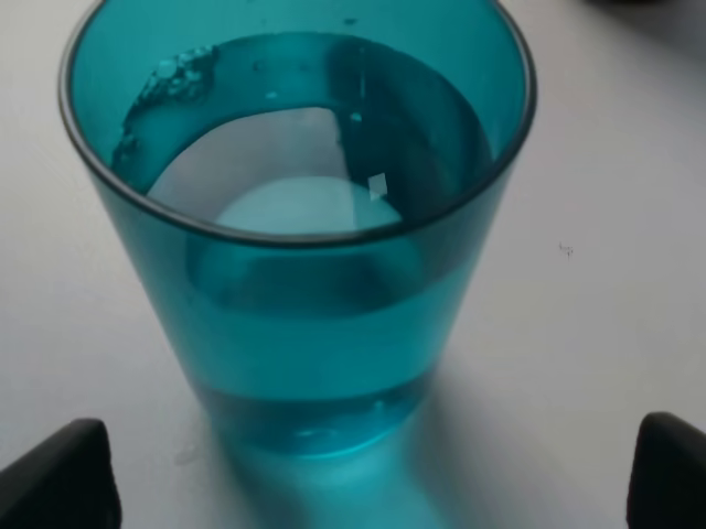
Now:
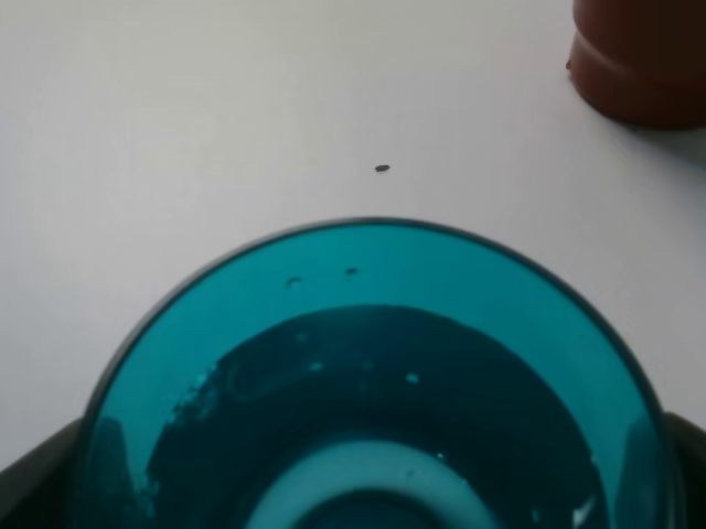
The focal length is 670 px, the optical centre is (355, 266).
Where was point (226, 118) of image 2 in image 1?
out of view
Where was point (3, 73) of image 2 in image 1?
out of view
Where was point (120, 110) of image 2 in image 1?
out of view
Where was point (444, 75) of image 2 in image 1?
out of view
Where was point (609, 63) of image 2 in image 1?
out of view
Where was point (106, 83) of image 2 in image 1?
out of view
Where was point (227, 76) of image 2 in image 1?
out of view
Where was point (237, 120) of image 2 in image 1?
out of view
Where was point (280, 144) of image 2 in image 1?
out of view
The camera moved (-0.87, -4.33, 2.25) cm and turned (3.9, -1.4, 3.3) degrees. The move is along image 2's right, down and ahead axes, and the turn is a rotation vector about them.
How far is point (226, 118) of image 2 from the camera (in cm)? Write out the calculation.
Same point in image 1: out of view, so can't triangulate
Depth ≈ 26.4 cm
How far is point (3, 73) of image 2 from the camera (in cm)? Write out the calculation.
Same point in image 1: out of view, so can't triangulate
Depth ≈ 28.0 cm
